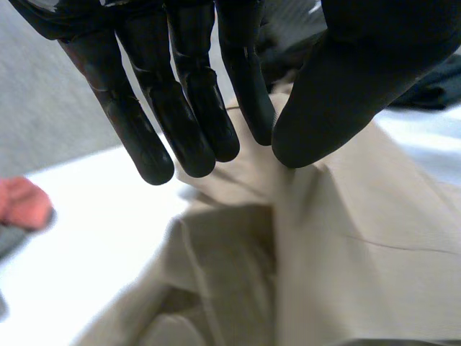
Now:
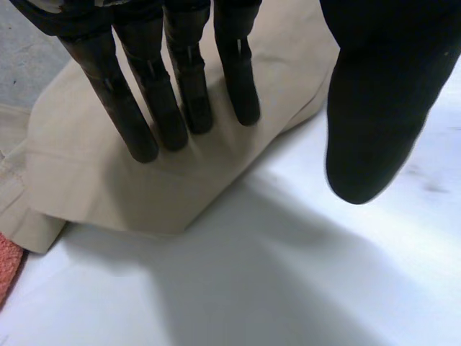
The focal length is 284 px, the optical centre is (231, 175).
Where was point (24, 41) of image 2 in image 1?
[53, 92]
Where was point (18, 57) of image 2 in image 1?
[44, 104]
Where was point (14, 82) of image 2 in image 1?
[34, 124]
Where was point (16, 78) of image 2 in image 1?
[37, 121]
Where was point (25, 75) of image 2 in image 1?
[46, 120]
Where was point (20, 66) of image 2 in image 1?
[44, 112]
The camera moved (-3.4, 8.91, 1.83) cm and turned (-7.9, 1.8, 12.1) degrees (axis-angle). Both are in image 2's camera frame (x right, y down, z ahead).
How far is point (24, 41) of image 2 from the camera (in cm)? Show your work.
Same point in image 1: (53, 92)
Lens distortion: small
Without the rotation = (53, 92) rotated by (7.9, -1.8, -12.1) degrees = (14, 89)
Disparity in y = 89 - 41 = 48 px
Pixels from centre = 89 - 175 = -86 px
Depth = (focal length * move down - pixels from centre * move ahead) / disparity = (284 * 8.91 - (-86) * 1.83) / 48 = (2530.44 - (-157.38)) / 48 = 2687.82 / 48 = 56.0 cm
